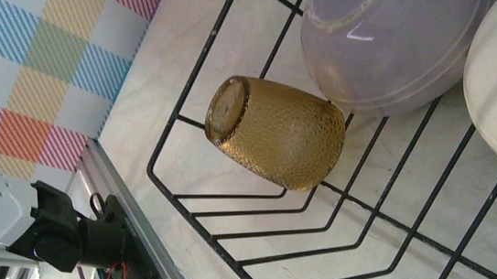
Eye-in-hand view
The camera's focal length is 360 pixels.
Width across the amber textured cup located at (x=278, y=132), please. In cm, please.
6.4 centimetres wide.
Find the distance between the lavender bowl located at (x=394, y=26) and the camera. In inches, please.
Around 7.4 inches.
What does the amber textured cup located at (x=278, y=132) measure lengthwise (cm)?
close to 9.7 centimetres
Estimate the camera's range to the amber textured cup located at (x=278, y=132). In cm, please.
Roughly 22.9 centimetres from the viewpoint.
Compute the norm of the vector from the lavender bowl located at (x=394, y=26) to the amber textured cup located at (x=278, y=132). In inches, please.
The distance is about 3.3 inches.
